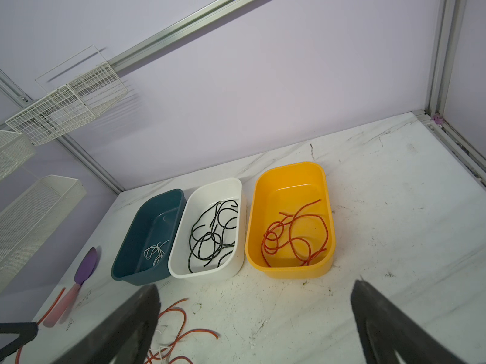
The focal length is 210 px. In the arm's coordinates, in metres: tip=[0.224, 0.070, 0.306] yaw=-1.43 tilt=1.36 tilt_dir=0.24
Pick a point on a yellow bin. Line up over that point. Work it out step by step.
Yellow bin: pixel (289, 186)
Spot straight below the gripper: below the image
Offset right in the image ≈ -0.008 m
Offset up in the image ≈ 0.349 m
Image right, in the arm's axes = (cos(yaw), sin(yaw)) = (cos(-1.43), sin(-1.43)) = (0.140, -0.990)
Image up, in the arm's axes = (-sin(yaw), cos(yaw)) = (0.990, 0.140)
Move = offset right × image right + offset up × image up = -0.008 × (0.140, -0.990) + 0.349 × (0.990, 0.140) = (0.344, 0.057) m
Goal = tip + move = (0.224, 0.070) + (0.344, 0.057) = (0.568, 0.127) m
Length of the move = √(0.344² + 0.057²) = 0.349 m
Lined up before moving (within 0.02 m)? 0.349 ≥ 0.02, so no
